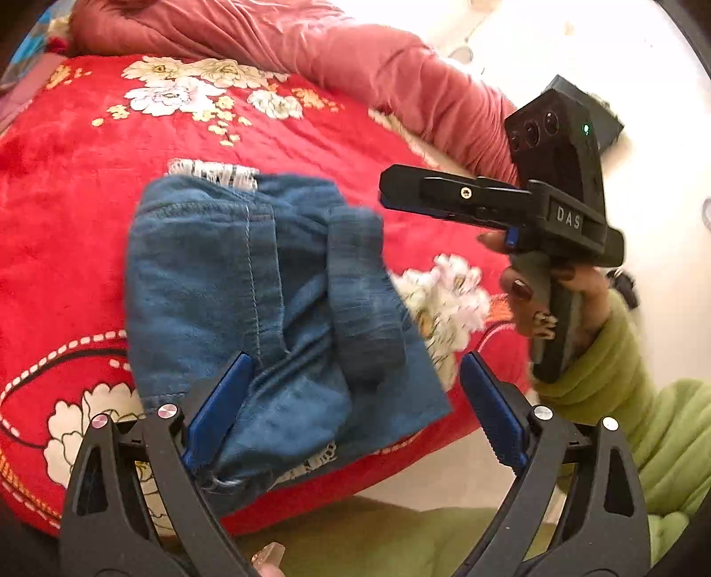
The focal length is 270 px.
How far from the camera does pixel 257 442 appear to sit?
0.283 ft

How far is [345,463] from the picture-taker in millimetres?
122

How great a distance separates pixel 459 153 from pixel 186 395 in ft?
2.965

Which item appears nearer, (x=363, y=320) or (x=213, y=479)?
(x=213, y=479)

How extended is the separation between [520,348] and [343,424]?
11.41 inches

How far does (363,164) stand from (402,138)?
10.24 inches

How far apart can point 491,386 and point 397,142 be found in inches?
22.45

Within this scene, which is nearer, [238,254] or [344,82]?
[238,254]

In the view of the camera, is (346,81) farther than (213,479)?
Yes

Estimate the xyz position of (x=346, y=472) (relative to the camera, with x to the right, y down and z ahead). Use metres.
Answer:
(-0.005, 0.114, 0.136)

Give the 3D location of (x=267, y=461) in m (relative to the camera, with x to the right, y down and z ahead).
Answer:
(-0.034, 0.069, 0.087)

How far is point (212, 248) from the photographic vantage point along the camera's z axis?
0.120 metres

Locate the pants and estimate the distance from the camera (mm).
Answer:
(266, 306), 125 mm

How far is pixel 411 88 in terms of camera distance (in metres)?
0.622

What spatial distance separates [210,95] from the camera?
0.299 meters

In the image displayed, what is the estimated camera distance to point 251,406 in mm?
100

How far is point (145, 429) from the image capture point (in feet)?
0.168

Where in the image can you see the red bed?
(66,213)

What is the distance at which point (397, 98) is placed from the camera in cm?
63.2
